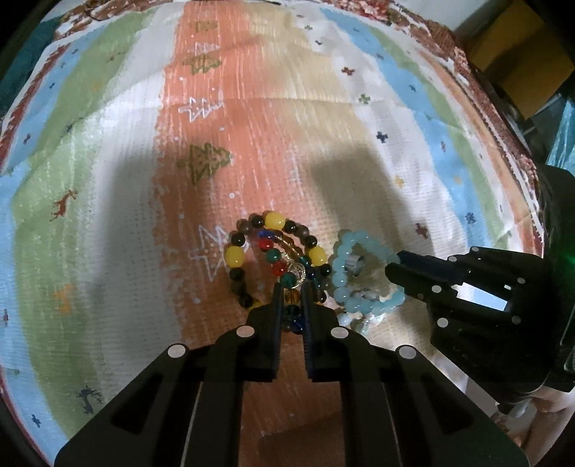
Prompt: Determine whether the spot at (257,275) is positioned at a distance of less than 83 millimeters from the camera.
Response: Nope

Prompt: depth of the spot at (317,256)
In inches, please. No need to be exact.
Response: 6

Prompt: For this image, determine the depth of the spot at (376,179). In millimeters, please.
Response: 199

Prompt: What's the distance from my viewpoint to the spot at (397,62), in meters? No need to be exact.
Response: 0.32

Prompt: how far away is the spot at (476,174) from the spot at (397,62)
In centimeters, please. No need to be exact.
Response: 28

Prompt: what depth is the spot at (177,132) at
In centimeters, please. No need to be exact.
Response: 15

